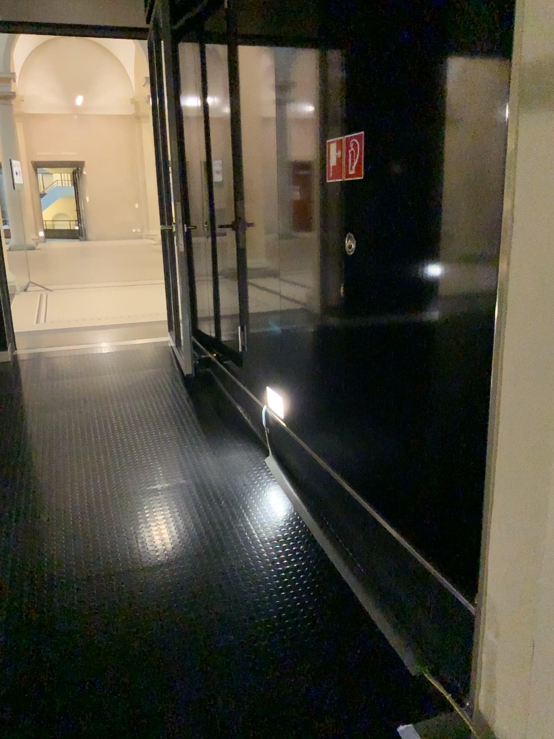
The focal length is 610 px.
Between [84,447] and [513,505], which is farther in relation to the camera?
[84,447]

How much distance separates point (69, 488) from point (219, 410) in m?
1.24

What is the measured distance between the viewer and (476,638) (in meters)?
1.74

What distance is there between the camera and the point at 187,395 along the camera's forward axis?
4.31 m

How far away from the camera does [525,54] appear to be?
134 cm

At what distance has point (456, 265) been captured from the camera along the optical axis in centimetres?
162

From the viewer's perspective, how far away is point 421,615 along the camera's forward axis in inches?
79.4

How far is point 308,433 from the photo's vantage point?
293 centimetres

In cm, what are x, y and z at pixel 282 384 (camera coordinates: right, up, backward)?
(4, -12, -330)

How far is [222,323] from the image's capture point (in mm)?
4598

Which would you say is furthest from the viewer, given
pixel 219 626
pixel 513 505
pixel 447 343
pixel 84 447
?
pixel 84 447

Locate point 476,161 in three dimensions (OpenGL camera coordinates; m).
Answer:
(0.49, 0.49, -1.51)

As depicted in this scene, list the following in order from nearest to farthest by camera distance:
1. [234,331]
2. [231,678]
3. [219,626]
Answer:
[231,678] → [219,626] → [234,331]

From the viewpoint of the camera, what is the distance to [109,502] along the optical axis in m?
2.88

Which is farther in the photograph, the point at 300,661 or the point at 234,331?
the point at 234,331

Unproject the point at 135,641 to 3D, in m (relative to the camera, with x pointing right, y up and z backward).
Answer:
(-0.47, -0.93, -2.05)

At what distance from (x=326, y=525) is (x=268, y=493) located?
1.31 feet

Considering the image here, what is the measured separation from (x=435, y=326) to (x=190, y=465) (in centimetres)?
190

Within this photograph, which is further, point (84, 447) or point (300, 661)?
point (84, 447)

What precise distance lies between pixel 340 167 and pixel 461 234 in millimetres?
729

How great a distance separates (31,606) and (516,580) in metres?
1.65

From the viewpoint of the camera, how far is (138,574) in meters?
2.38

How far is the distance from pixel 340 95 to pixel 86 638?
2054mm
